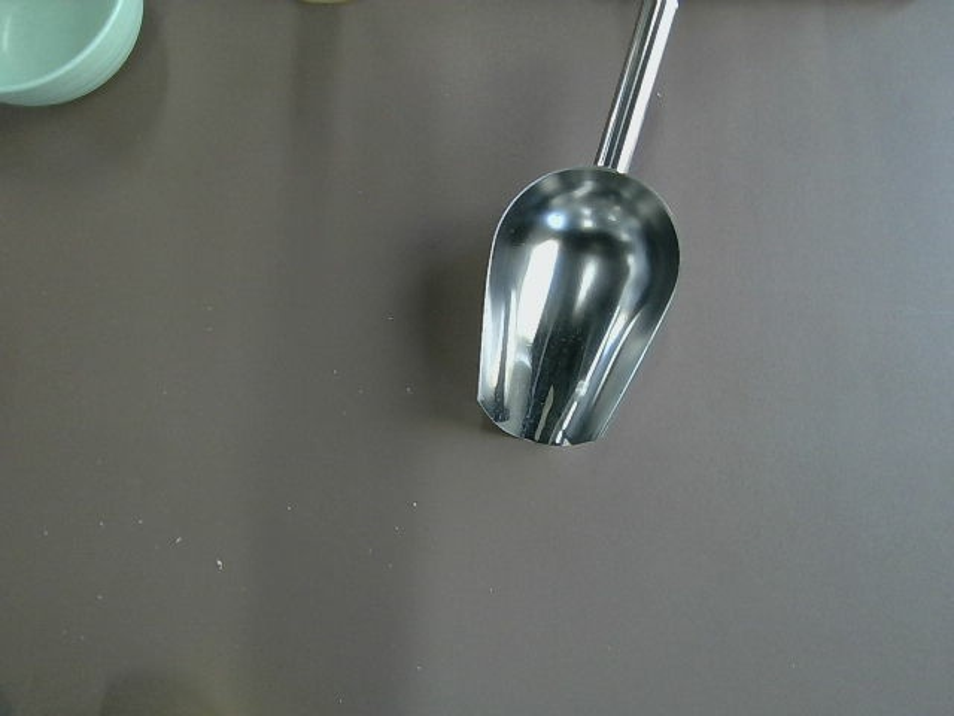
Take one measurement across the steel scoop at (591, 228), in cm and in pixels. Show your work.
True span ≈ 20.5 cm
Edges: (548, 444), (625, 59)
Apparent span = √((625 − 548)² + (444 − 59)²) = 393 px
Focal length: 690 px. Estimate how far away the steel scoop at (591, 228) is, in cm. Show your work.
Depth = focal length × true span / apparent span = 690 × 20.5 / 393 = 36.0 cm
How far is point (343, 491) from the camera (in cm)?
38.4
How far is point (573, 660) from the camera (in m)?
0.369
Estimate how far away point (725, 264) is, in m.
0.389
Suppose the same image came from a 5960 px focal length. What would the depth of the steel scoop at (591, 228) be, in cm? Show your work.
Depth = focal length × true span / apparent span = 5960 × 20.5 / 393 = 310.9 cm
